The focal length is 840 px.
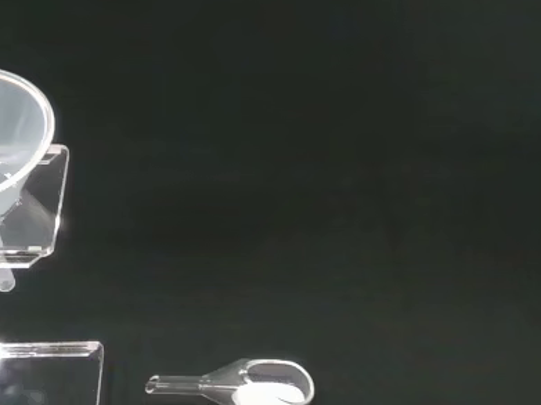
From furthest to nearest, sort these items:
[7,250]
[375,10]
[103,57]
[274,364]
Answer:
[375,10]
[103,57]
[274,364]
[7,250]

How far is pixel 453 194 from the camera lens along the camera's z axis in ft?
2.278

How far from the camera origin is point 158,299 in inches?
23.46

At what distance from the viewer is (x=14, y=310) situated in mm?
582

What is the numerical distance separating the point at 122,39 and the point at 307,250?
327 mm

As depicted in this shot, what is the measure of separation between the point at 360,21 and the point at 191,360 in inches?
17.99

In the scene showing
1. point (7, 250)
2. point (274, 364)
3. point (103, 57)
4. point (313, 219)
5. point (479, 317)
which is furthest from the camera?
point (103, 57)

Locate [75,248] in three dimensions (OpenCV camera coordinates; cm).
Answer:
(-14.6, 3.4, 62.8)

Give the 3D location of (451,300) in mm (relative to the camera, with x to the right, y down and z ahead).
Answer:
(130, 71, 611)

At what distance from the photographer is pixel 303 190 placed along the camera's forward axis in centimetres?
68.9

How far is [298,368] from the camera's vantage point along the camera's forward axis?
1.769 feet

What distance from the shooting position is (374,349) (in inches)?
22.62

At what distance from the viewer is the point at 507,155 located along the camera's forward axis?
0.733m

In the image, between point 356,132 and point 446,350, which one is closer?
point 446,350

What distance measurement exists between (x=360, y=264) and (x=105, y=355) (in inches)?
7.85

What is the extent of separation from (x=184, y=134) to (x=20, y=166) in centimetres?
34.8

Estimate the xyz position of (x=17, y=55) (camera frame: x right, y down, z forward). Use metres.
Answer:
(-0.240, -0.139, 0.803)

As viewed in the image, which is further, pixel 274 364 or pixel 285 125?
pixel 285 125

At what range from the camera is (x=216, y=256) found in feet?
2.063

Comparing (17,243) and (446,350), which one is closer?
(17,243)

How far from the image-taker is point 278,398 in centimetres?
53.4

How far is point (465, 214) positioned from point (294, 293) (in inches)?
6.47

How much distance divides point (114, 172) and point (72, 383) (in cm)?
20.8
